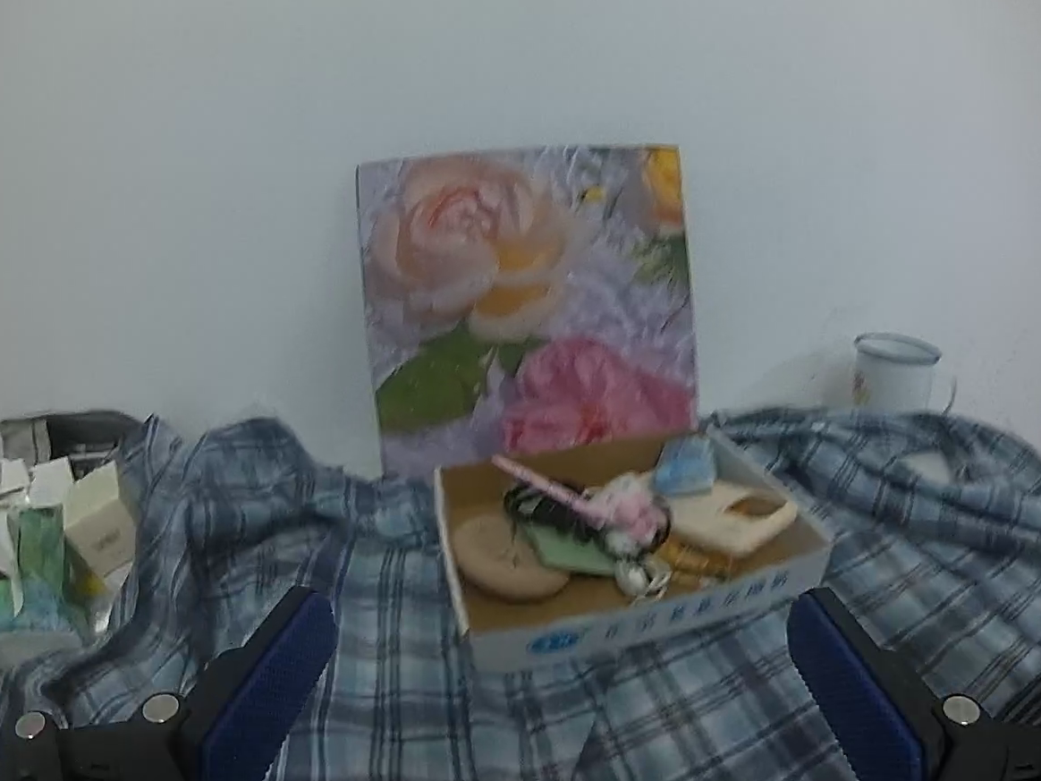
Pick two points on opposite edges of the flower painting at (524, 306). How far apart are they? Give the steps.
True size ≈ 29.1 cm
Edge pixels: (367, 320), (689, 292)
Size in the image = √((689 − 367)² + (320 − 292)²) = 323 px
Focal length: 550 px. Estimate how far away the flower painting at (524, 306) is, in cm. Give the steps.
Depth = focal length × true size ÷ size in the image = 550 × 29.1 ÷ 323 = 49.6 cm
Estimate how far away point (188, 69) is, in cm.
34.2
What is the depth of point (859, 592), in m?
0.324
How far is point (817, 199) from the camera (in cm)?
54.1
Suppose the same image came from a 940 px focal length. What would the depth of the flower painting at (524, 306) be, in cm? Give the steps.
Depth = focal length × true size ÷ size in the image = 940 × 29.1 ÷ 323 = 84.7 cm
